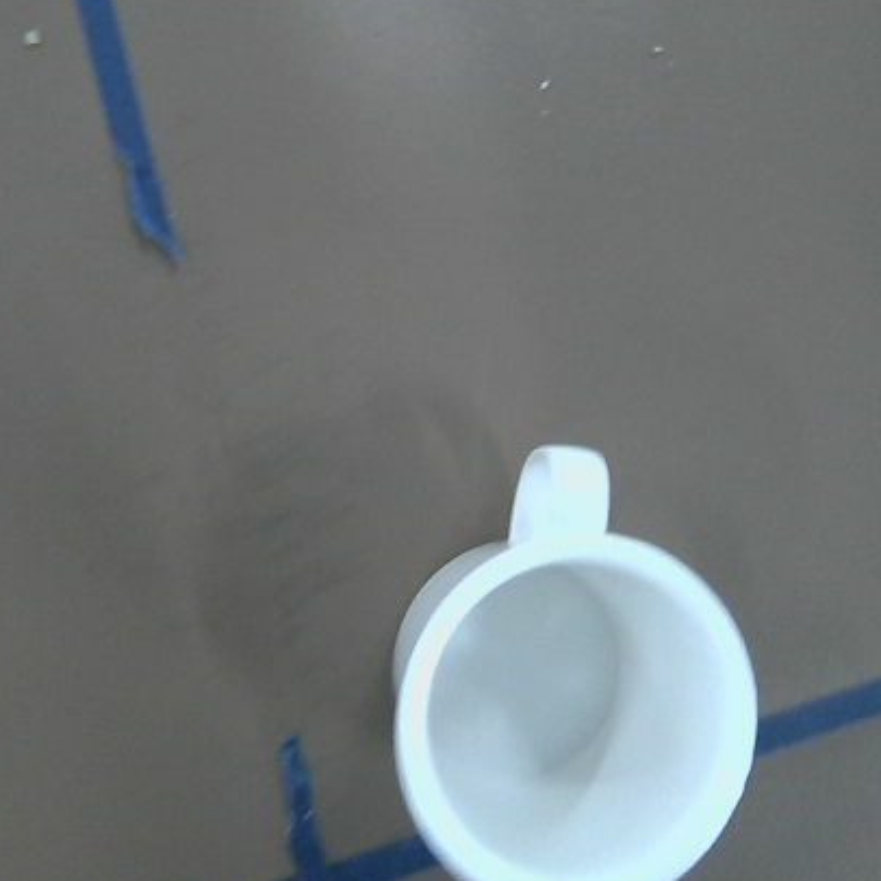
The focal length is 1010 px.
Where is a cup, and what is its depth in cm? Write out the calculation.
Pixel: (576, 688)
Edges: (444, 566), (692, 865)
Size in the image = √((692 − 444)² + (865 − 566)²) = 388 px
True size ≈ 9.4 cm
Distance = focal length × true size / size in the image = 1010 × 9.4 / 388 = 24.5 cm
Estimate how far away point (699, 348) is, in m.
0.288
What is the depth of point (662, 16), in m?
0.294
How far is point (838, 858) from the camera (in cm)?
28.4
